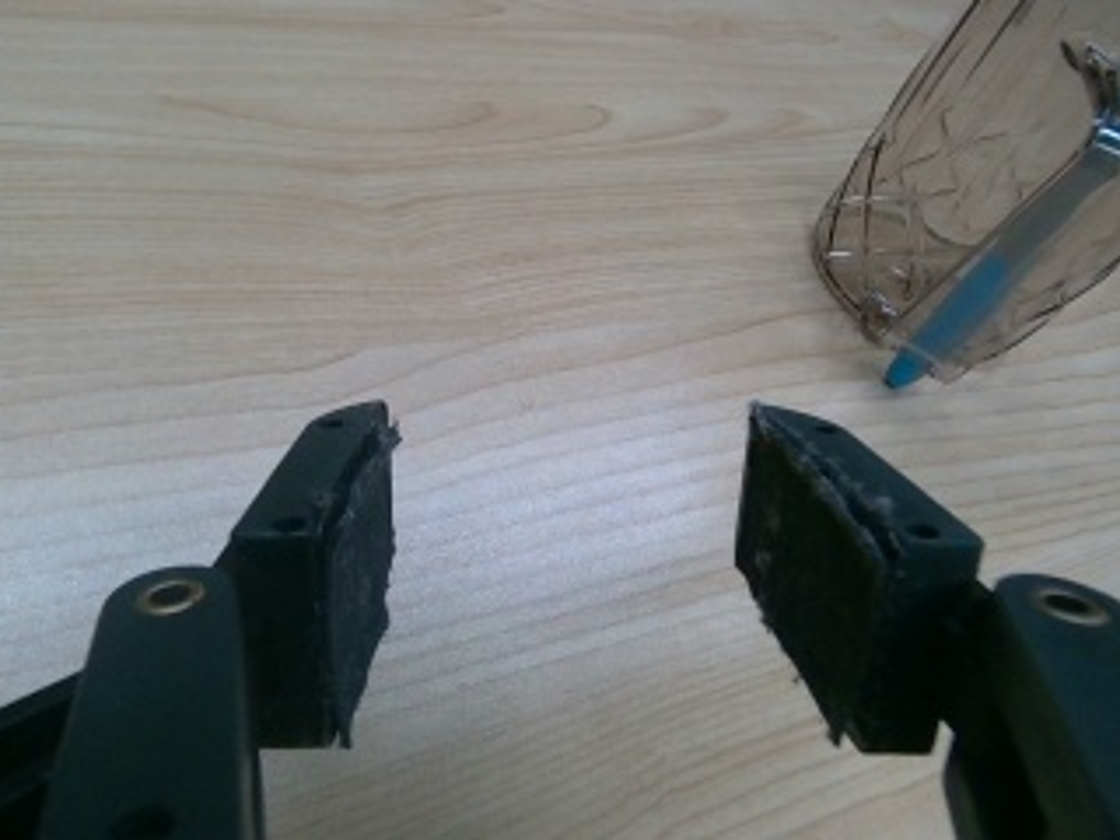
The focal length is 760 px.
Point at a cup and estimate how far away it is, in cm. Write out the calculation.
Position in the image: (1016, 183)
Endpoints: (932, 54), (1103, 276)
Apparent span = √((1103 − 932)² + (276 − 54)²) = 280 px
Physical span ≈ 6.9 cm
Depth = focal length × physical span / apparent span = 760 × 6.9 / 280 = 18.7 cm
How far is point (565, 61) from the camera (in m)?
0.271
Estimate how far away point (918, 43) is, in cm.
35.8
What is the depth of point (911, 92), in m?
0.201
